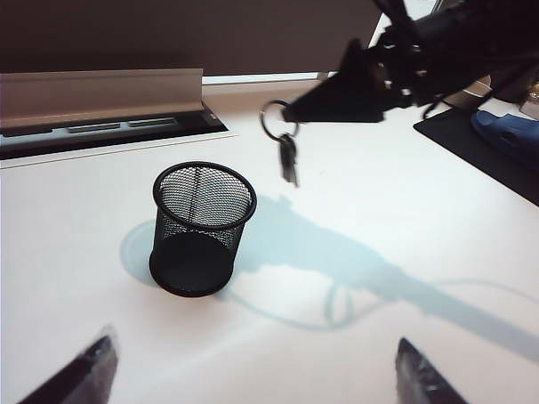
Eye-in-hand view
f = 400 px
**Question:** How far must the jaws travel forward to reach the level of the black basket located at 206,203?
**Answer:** Estimated 29 centimetres.

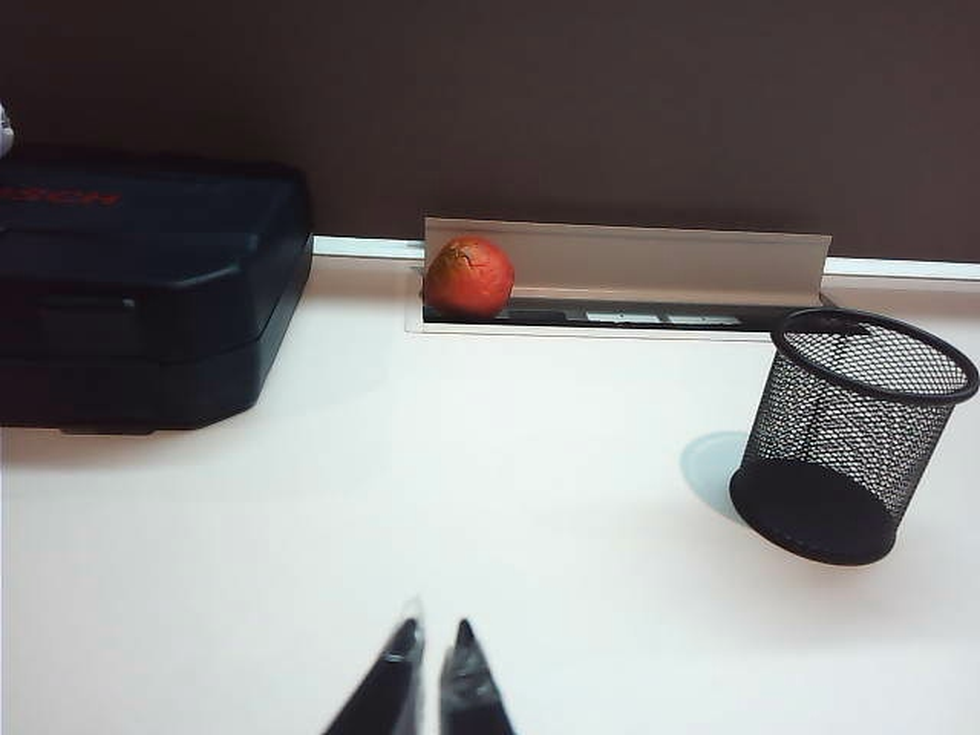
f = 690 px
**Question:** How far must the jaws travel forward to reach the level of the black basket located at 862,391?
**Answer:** Estimated 19 centimetres.

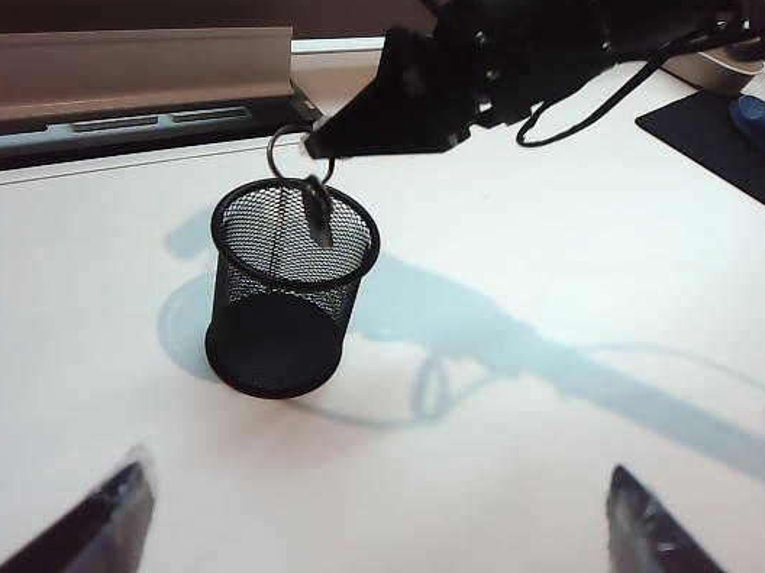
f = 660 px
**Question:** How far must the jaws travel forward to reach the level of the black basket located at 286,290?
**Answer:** Estimated 21 centimetres.

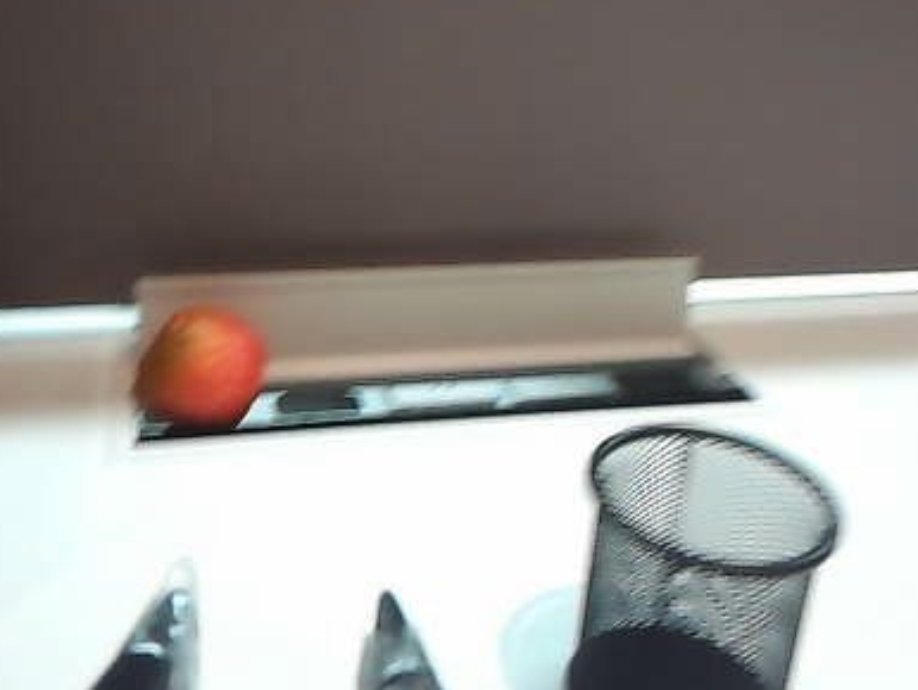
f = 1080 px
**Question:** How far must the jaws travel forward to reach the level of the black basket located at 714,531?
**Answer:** Estimated 25 centimetres.

